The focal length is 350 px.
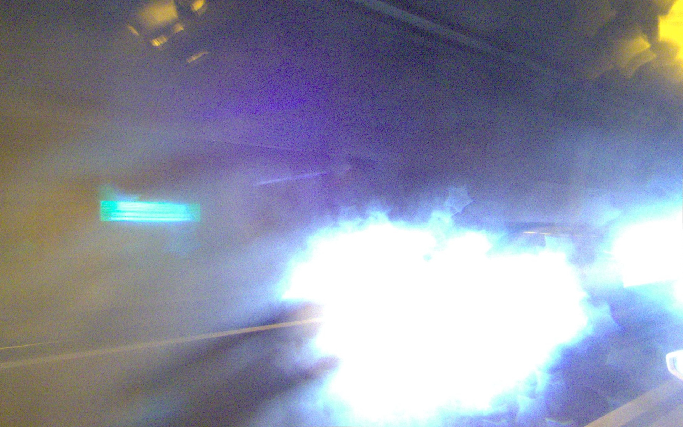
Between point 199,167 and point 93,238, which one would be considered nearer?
point 93,238

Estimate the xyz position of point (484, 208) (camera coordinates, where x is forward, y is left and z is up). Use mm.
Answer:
(9613, -3851, 194)

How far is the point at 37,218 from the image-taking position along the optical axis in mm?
4814

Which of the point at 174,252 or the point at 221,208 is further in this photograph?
the point at 221,208

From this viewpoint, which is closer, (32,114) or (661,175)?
(32,114)

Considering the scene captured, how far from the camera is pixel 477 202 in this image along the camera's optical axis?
31.0 feet

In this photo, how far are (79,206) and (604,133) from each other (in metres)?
14.7

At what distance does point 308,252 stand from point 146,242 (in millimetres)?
2764

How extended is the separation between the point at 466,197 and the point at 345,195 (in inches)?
145

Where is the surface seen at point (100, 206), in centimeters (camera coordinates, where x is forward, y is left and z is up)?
(519, 361, 13)

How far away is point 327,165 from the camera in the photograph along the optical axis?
7092 mm

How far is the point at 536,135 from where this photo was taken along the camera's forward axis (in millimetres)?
10280

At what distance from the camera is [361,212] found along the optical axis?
755cm

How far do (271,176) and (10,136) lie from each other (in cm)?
360

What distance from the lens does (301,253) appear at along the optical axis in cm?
679

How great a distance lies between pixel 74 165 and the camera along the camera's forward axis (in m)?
5.02

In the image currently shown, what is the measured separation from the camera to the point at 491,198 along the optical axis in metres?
9.77

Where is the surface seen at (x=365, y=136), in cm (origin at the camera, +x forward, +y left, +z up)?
(751, -47, 165)

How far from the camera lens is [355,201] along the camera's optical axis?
24.4 ft

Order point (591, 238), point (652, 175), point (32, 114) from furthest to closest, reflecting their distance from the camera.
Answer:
point (652, 175), point (32, 114), point (591, 238)

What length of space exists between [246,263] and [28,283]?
2.92m

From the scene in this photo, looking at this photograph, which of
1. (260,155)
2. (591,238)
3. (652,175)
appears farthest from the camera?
(652,175)

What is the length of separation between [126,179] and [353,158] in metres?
4.08
